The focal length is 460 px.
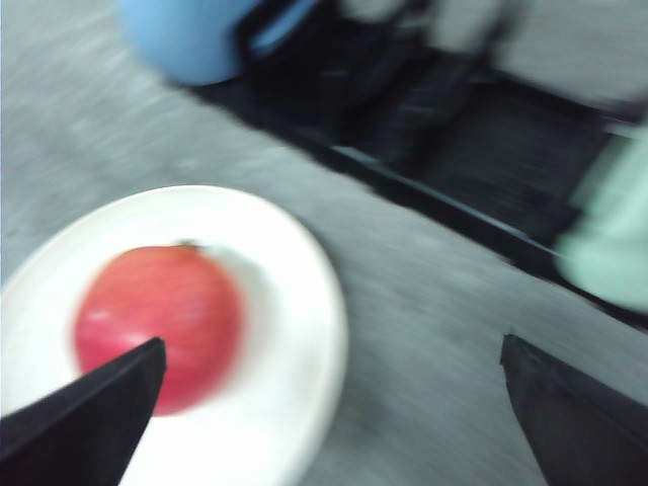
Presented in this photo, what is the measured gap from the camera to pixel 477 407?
0.221 meters

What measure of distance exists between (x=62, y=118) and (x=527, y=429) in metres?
0.393

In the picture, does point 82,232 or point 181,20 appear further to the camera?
point 82,232

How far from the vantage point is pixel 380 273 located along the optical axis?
0.862 feet

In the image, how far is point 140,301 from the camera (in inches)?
8.21

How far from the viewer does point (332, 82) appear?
0.240 metres

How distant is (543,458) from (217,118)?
309 millimetres

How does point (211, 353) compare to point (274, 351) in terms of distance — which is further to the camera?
point (274, 351)

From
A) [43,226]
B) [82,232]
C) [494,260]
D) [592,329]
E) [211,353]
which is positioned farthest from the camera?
[43,226]

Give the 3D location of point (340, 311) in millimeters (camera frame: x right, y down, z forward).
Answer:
(4, 39, 256)

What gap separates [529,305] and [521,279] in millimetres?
15

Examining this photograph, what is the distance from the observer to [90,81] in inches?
14.98

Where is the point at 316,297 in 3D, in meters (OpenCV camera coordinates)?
(-0.009, 0.029, 0.242)

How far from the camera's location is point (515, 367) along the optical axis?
0.356 ft

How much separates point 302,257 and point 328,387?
7.0 cm

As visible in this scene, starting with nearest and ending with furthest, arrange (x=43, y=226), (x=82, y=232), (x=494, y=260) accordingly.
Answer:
(x=494, y=260) → (x=82, y=232) → (x=43, y=226)

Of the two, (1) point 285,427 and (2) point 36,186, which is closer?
(1) point 285,427

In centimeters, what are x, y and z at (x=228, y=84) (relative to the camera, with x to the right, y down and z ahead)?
(-7.2, -10.8, 31.5)

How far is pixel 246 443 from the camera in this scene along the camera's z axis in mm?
223

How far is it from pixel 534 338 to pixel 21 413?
221 mm

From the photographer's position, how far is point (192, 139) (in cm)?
33.4

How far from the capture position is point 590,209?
0.225 meters

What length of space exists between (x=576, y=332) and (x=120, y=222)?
10.47 inches
